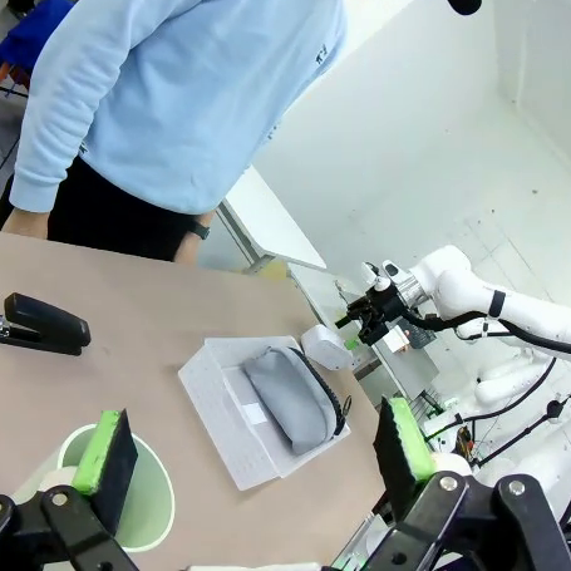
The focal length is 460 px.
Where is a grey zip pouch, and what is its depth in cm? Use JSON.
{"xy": [289, 385], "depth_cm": 74.5}
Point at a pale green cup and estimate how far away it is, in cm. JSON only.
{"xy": [147, 517], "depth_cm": 28.0}
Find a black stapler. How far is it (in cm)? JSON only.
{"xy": [29, 323], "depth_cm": 44.4}
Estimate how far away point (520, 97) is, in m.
2.685
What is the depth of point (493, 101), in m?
2.924
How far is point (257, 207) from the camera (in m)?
1.566
